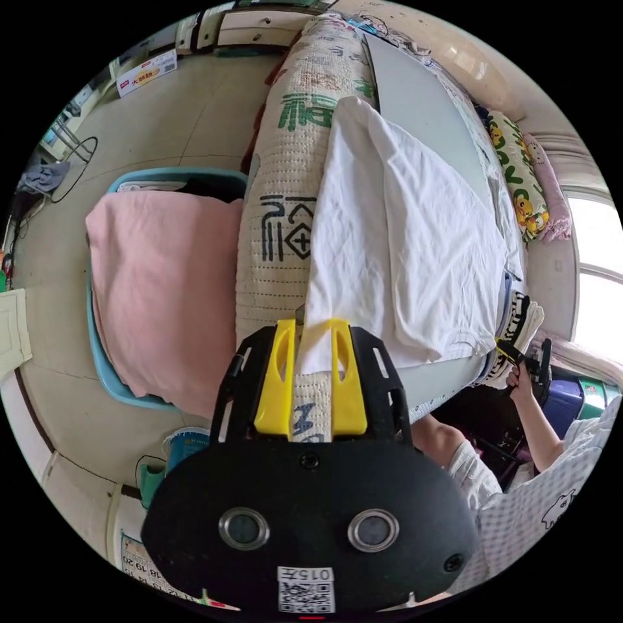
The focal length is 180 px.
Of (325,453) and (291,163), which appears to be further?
(291,163)

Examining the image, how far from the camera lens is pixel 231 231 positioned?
10.20 inches

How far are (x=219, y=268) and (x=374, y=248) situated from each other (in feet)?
0.78

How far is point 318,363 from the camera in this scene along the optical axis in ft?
0.68

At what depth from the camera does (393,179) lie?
0.21m

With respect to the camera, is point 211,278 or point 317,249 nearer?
point 317,249

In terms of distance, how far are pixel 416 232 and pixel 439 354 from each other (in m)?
0.19

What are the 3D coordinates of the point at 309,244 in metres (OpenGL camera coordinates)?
(-0.004, 0.085, -0.200)

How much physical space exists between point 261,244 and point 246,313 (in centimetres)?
8.6

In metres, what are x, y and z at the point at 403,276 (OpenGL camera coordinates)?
(0.117, 0.053, -0.214)

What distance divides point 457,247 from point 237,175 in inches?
20.02

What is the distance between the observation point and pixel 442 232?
0.25 metres

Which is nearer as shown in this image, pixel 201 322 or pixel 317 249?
pixel 317 249

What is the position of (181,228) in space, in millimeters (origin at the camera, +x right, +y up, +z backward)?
(-215, 146, -229)

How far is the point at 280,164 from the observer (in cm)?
18.3

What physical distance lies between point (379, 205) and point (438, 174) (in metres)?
0.22

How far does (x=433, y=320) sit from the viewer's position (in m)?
0.23

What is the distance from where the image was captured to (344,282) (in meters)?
0.21

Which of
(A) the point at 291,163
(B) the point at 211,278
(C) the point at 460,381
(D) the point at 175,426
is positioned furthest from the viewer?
(D) the point at 175,426

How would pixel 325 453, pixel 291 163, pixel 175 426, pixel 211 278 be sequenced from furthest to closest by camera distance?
1. pixel 175 426
2. pixel 211 278
3. pixel 291 163
4. pixel 325 453

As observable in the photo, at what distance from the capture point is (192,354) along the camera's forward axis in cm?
28.2

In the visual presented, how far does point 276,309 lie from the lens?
206 millimetres

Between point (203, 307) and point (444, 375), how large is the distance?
49.3cm
